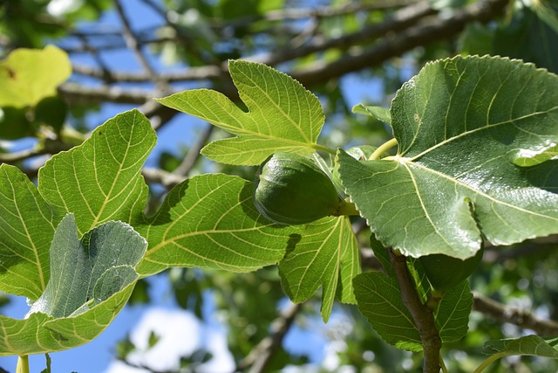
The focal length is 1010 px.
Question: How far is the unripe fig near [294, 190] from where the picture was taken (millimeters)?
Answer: Around 482 mm

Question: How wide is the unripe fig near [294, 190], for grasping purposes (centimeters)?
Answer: Around 3.4 cm

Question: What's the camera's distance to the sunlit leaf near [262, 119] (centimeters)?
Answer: Around 52.1 cm

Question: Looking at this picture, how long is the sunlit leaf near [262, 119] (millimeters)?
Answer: Around 85 mm

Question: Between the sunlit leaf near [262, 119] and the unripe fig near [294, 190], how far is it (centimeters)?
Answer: Around 5.6 cm

